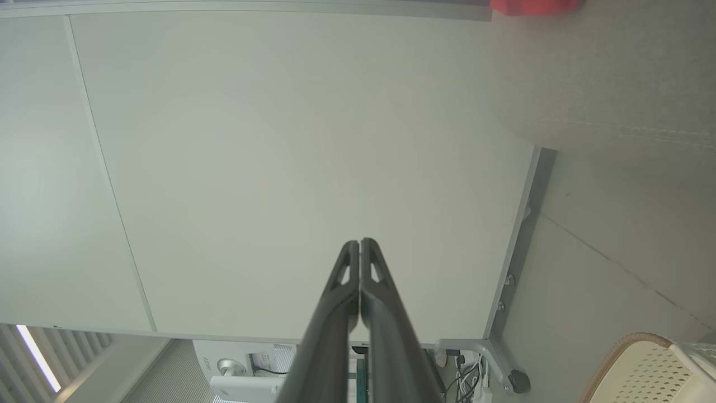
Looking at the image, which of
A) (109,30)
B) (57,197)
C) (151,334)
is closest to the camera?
(109,30)

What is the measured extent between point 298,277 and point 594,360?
72.5 cm

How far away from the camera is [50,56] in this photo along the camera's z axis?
61.0cm

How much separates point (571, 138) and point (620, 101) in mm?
60

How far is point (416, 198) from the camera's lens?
28.95 inches

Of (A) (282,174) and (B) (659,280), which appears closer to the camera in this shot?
(B) (659,280)

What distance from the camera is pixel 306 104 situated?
66.4 centimetres

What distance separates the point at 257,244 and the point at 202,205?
0.591ft

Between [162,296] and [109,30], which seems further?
[162,296]

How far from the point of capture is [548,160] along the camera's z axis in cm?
70.0

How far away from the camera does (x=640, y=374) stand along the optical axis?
1.156ft

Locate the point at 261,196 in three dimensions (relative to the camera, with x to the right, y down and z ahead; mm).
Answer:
(-251, -8, 733)

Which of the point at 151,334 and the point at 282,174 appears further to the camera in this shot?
the point at 151,334

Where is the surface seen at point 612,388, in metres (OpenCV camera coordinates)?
(0.372, 0.275, 0.372)

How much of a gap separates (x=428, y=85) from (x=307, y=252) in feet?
1.77

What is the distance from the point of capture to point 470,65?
2.067ft

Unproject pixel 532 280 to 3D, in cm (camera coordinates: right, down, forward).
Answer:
(50.1, 23.1, 76.5)

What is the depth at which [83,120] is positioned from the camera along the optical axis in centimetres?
65.9

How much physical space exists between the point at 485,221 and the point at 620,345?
42.6cm

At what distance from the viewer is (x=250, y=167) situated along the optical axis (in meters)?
0.71

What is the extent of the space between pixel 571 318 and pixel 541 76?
624 mm

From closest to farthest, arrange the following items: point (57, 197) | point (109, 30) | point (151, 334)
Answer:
point (109, 30)
point (57, 197)
point (151, 334)

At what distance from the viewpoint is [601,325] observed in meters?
0.53
